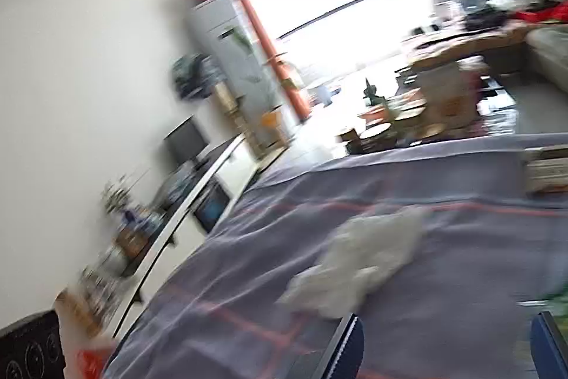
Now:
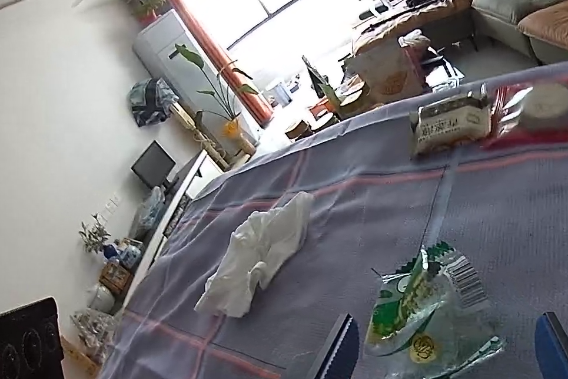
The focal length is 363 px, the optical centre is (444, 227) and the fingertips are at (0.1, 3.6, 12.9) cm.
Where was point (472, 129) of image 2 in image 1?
out of view
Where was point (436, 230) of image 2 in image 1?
[560, 265]
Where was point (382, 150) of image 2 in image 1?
[493, 180]
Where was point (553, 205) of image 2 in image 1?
out of view
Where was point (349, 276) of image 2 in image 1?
[472, 296]
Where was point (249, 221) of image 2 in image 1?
[352, 223]
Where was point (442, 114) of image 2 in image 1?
[554, 159]
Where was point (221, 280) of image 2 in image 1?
[318, 277]
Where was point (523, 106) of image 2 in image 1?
out of view
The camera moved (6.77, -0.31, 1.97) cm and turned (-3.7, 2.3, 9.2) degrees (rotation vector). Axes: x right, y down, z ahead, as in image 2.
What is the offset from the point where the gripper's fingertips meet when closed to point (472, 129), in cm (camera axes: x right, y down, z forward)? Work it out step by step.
Same point in image 1: out of view, so can't triangulate
Depth by eye ≈ 23.1 cm
Right of the camera ≈ 1.9 cm
Down from the camera ≈ -6.4 cm
From the fingertips = (right, down, depth) − fingertips = (1.9, -6.4, 23.1) − (0.1, 3.6, 12.9) = (1.8, -10.0, 10.2) cm
Between the fingers? no
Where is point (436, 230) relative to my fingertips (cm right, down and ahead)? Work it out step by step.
Same point in image 1: (560, 265)
Lens distortion: small
Without the rotation = (560, 265) rotated by (3.7, -2.3, -9.2) degrees = (546, 224)
Disparity in x = 546 − 436 = 110 px
Pixels from centre = 546 − 444 = 102 px
Depth = (focal length × move right − pixels from centre × move ahead) ÷ disparity = (363 × 6.77 − 102 × 1.97) ÷ 110 = (2457.51 − 200.94) ÷ 110 = 2256.57 ÷ 110 = 20.5 cm
Right of the camera = (x − centre x) × depth ÷ focal length = (436 − 444) × 20.5 ÷ 363 = -0.5 cm
Down from the camera = (y − centre y) × depth ÷ focal length = (230 − 227) × 20.5 ÷ 363 = 0.2 cm
From the fingertips = (right, down, depth) − fingertips = (-0.5, 0.2, 20.5) − (0.1, 3.6, 12.9) = (-0.6, -3.4, 7.6) cm
Between the fingers? no
